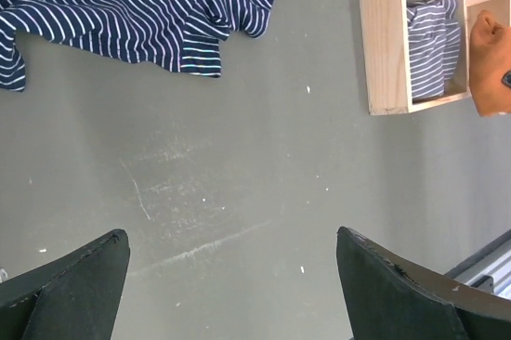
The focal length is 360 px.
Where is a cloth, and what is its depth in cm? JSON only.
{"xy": [495, 53], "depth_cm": 38.6}
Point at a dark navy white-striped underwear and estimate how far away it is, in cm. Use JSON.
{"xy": [166, 18], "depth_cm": 26.9}
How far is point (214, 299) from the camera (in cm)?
33.2
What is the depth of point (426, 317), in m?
0.079
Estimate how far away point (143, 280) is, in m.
0.295
